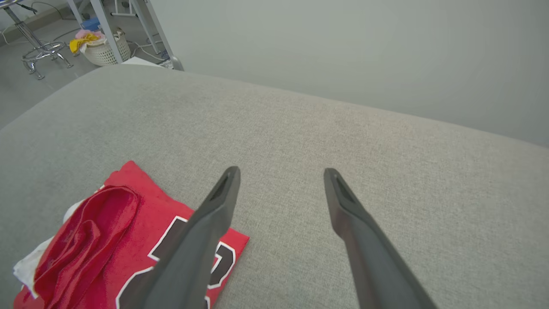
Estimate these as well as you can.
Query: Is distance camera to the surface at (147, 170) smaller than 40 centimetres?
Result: Yes.
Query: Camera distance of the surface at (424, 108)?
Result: 51.7 centimetres.
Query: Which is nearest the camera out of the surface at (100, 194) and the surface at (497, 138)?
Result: The surface at (100, 194).
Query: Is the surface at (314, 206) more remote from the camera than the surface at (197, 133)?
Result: No.
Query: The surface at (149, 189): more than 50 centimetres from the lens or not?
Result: No.
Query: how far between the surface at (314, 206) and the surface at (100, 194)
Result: 23.0 centimetres.
